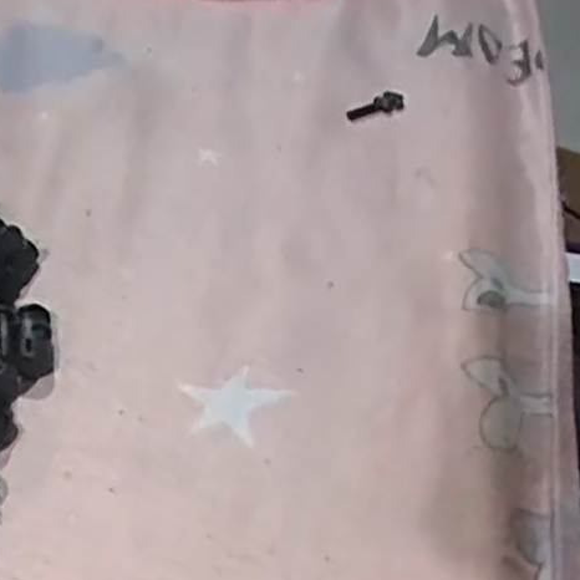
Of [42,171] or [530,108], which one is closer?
[42,171]

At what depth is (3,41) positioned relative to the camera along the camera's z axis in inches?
18.95

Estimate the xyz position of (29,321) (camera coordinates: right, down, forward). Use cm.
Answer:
(-9.3, 1.1, 34.1)

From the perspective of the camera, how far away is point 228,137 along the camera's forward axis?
1.454ft

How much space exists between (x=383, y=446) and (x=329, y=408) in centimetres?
2.2

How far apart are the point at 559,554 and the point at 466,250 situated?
0.393ft

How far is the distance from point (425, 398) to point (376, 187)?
11.8cm

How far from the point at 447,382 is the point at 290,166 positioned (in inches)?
5.26

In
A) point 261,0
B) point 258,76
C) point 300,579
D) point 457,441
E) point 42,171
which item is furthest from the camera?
point 261,0

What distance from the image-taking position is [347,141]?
448 millimetres

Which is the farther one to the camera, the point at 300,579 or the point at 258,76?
the point at 258,76

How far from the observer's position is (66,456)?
12.44 inches

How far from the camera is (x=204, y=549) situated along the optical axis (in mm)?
296

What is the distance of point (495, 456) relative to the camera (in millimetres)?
328

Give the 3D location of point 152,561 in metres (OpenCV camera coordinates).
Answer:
(-0.041, 0.081, 0.293)

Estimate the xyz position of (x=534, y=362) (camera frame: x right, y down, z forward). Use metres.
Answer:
(0.090, 0.027, 0.373)

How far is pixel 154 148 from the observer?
1.423 feet

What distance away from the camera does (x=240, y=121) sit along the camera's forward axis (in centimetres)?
44.8

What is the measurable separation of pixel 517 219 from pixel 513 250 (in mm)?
22

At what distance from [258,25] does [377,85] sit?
0.075 meters

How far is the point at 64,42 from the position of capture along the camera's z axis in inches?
18.90

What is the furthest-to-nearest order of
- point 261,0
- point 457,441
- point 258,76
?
point 261,0 > point 258,76 > point 457,441

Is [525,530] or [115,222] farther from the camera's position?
[115,222]
